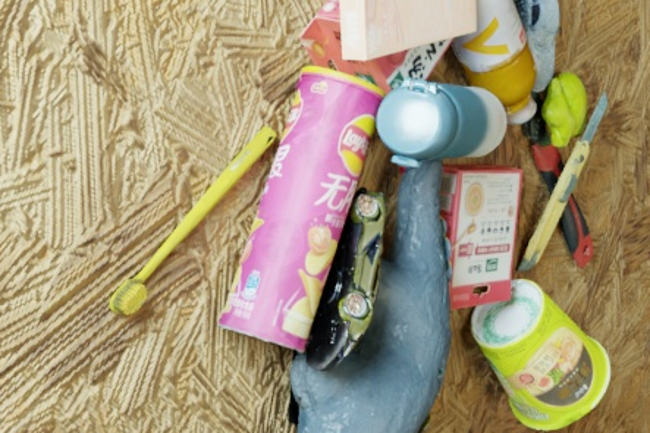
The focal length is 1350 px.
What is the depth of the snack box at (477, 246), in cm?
125.6
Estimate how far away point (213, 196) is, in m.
0.98
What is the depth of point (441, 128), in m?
1.08
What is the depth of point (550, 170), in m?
1.39
